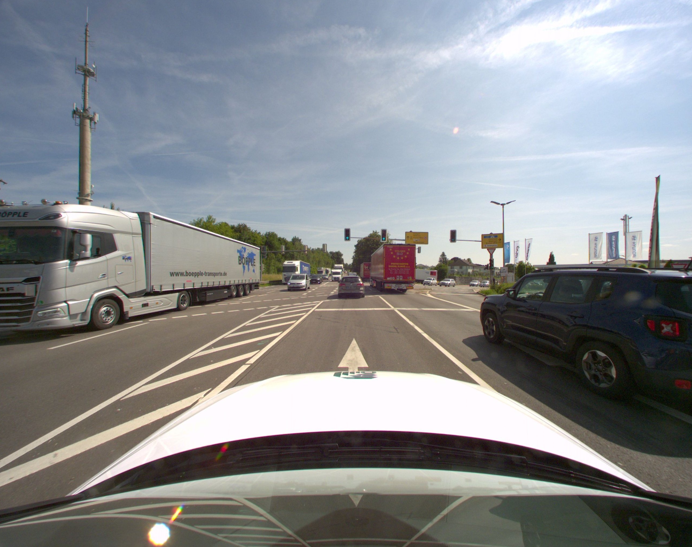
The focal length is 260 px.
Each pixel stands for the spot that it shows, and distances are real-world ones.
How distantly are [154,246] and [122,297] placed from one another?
2.23m

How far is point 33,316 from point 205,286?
22.8ft

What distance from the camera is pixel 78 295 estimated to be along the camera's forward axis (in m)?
7.56

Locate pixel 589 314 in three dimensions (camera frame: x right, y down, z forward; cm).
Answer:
(325, 54, 342)

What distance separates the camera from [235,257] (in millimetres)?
18261

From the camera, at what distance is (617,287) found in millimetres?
3162

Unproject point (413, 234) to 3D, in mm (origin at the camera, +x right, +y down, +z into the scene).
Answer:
(7293, -4097, 27760)

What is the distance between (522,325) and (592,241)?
44.1 m

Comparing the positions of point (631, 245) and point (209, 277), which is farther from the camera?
point (631, 245)

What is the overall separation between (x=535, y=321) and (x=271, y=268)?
7936cm

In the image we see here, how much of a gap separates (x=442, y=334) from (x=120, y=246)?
410 inches

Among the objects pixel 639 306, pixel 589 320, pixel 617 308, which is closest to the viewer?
pixel 639 306

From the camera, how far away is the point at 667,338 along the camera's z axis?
2565 mm

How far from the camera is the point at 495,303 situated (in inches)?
220

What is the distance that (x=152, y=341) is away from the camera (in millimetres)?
6512

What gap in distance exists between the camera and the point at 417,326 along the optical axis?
7.62 metres

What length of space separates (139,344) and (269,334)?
9.57 feet

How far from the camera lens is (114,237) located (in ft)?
28.3

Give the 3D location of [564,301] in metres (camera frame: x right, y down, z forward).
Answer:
(3.33, 0.43, 3.91)

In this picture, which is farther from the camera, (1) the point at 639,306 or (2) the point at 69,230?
(2) the point at 69,230

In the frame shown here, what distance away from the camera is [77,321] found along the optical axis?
7513mm

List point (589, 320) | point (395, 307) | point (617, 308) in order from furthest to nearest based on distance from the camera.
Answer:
point (395, 307) > point (589, 320) > point (617, 308)

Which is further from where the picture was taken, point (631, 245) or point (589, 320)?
point (631, 245)
